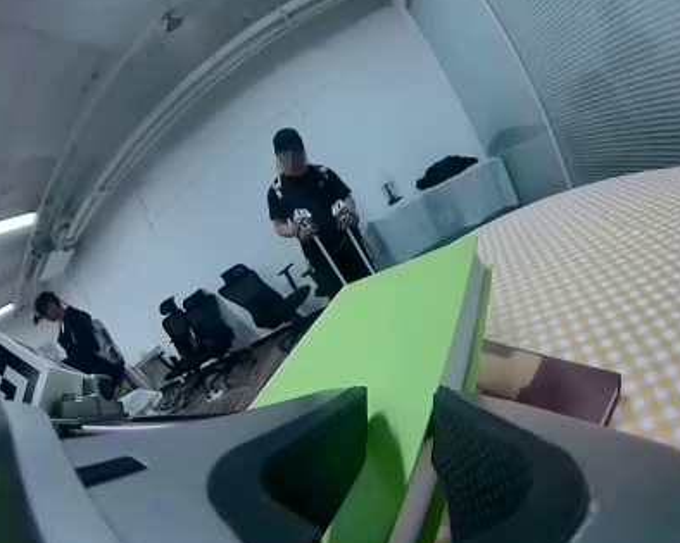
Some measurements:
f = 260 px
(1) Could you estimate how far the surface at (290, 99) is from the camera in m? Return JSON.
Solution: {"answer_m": 2.33}
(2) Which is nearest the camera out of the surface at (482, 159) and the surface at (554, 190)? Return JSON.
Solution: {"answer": "surface at (554, 190)"}
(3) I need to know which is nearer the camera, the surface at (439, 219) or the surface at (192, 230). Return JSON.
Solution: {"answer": "surface at (439, 219)"}
